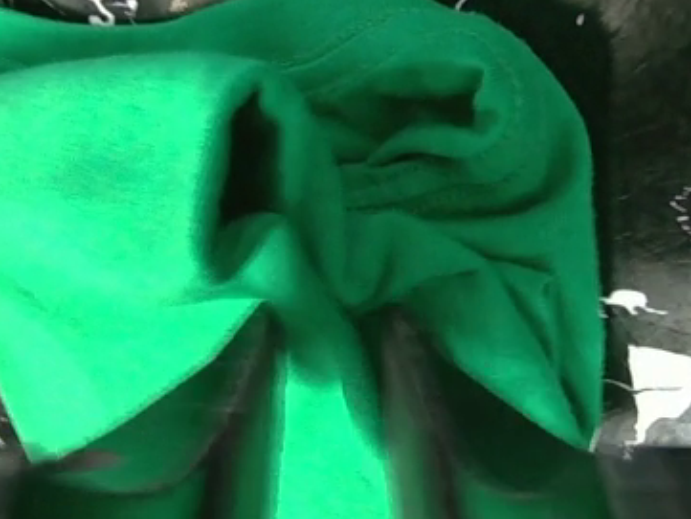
Input: Measure how far the point at (441, 328) and the point at (401, 50) are from each other. (Unit: millimeters) A rough figure will do.
Output: Roughly 50 mm
Input: Tell me: the point at (219, 136) or the point at (441, 328), which is nearer the camera?
Output: The point at (219, 136)
Input: how far past the point at (401, 50) is the point at (16, 374), depth-wise
(Unit: millimeters) A rough figure will do.
Output: Roughly 101 mm
Input: Compute the depth of the point at (569, 104) in camera coordinates. (Unit: millimeters) A rough figure will do.
Output: Roughly 130 mm
Input: Report the depth value at the point at (148, 502). (Unit: millimeters) A rough figure will do.
Output: Roughly 44 mm
Input: If you stretched a string from the point at (569, 104) straight to the point at (156, 133), how long would it be, in millimeters? A rough figure will do.
Output: Roughly 71 mm
